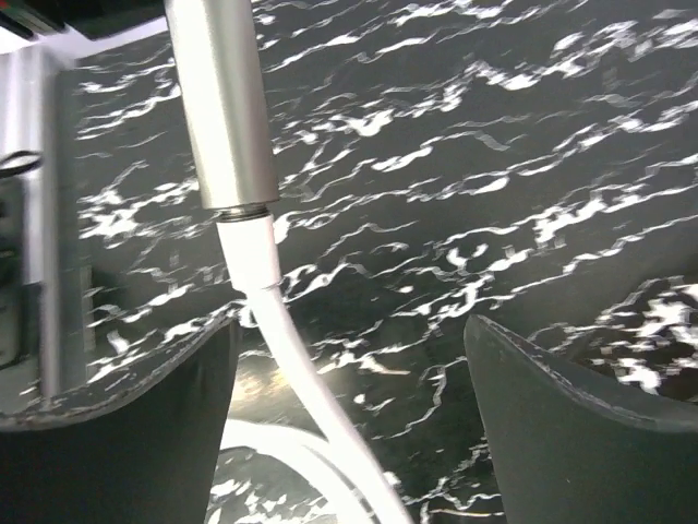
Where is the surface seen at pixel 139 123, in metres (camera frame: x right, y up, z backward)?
(-0.225, 0.150, -0.444)

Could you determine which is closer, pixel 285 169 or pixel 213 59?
pixel 213 59

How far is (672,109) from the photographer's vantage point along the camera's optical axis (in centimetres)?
37.9

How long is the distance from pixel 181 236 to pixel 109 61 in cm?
27.3

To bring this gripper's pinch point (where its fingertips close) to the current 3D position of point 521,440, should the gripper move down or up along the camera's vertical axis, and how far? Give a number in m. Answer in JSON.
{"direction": "down", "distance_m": 0.021}

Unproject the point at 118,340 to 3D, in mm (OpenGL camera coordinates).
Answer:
(-191, -60, -345)

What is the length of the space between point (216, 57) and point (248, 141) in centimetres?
3.0

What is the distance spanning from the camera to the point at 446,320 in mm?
322

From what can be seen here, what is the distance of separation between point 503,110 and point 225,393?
372 mm

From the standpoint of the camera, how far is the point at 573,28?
0.43 meters

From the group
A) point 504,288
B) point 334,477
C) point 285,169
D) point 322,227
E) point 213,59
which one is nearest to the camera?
point 213,59

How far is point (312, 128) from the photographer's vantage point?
0.41m

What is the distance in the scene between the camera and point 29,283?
1.221 ft

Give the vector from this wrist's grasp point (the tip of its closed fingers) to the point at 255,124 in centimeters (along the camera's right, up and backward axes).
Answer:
(-3.5, 7.2, -1.0)

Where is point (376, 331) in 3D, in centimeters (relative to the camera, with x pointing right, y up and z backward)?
(1.8, -4.9, -32.4)

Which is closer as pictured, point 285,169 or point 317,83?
point 285,169

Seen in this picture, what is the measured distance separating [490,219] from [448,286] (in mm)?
70

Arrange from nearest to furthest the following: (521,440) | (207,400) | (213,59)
(521,440), (207,400), (213,59)

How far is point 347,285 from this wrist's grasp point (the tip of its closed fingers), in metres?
0.19

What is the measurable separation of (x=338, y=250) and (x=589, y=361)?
0.20 metres

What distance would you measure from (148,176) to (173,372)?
1.216 ft

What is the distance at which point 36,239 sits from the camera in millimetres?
393

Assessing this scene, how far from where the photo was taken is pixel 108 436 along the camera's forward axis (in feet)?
0.24

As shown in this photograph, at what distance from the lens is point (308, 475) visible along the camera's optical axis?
27.4cm

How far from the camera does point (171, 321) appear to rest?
0.35m

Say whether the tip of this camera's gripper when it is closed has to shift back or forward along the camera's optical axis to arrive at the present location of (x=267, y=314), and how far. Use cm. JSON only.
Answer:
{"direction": "forward", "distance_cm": 3.2}

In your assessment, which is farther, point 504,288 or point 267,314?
point 504,288
